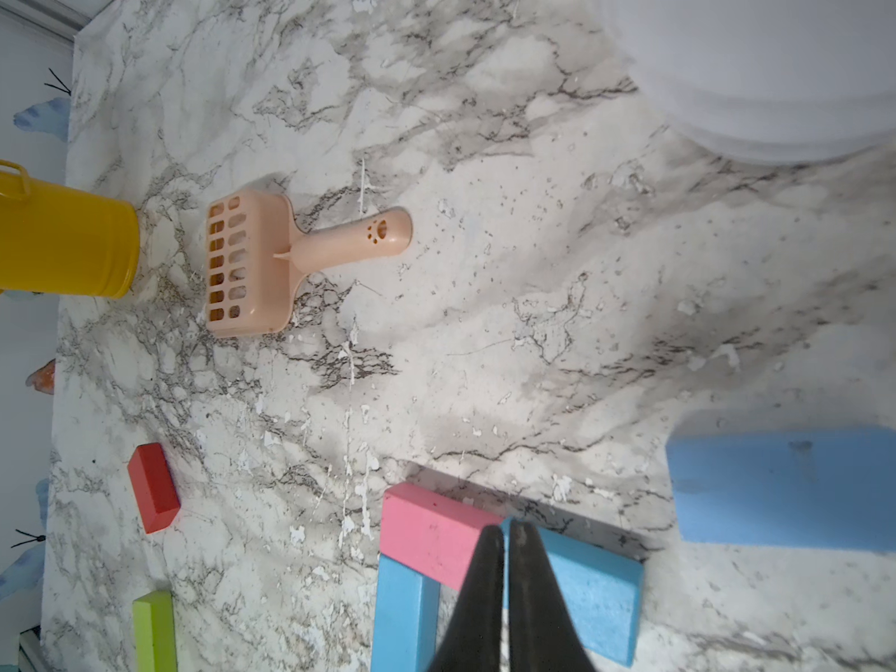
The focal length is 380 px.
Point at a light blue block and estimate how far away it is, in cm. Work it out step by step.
Location: (406, 598)
Edge pixels: (375, 613), (437, 618)
Size in the image = √((437 - 375)² + (618 - 613)²) = 62 px
Real size ≈ 3.1 cm
Distance from the camera = focal length × real size / size in the image = 380 × 3.1 / 62 = 19.0 cm
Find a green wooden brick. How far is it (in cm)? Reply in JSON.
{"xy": [153, 607], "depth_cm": 29.7}
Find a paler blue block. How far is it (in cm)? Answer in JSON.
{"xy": [825, 488], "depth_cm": 10.7}
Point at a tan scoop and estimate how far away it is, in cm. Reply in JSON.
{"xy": [261, 255], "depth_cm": 22.7}
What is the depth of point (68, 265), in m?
0.32
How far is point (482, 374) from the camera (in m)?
0.18
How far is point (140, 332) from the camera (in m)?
0.35
